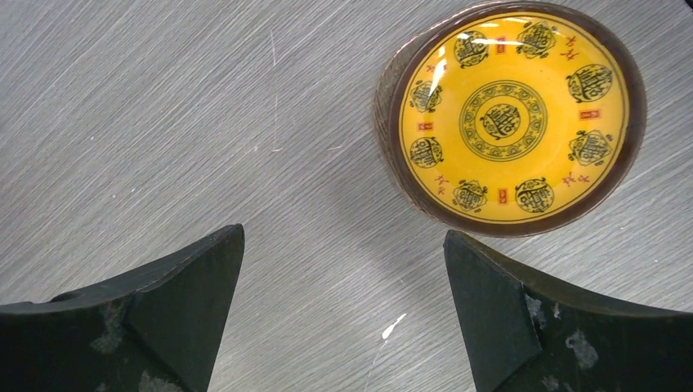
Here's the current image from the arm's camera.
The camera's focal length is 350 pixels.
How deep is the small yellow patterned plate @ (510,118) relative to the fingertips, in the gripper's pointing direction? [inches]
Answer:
4.3
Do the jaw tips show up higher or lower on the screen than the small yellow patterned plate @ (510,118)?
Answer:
lower
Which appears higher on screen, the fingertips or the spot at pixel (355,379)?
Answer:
the fingertips
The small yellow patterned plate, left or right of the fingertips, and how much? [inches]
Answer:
right by 4.4
